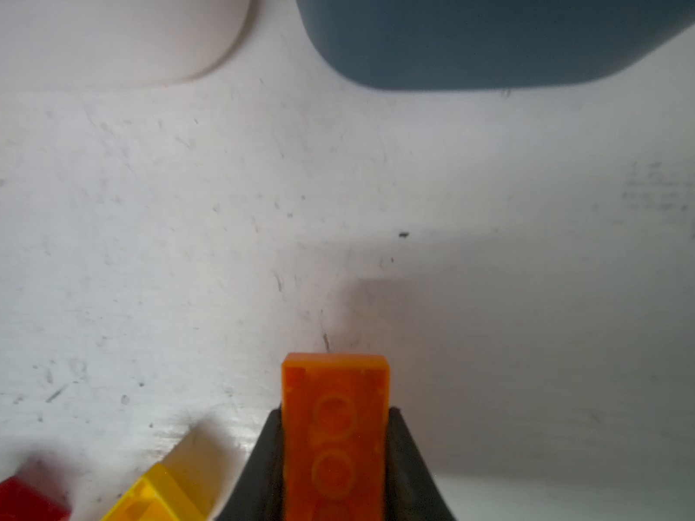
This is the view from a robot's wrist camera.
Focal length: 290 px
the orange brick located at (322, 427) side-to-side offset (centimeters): left by 0.3
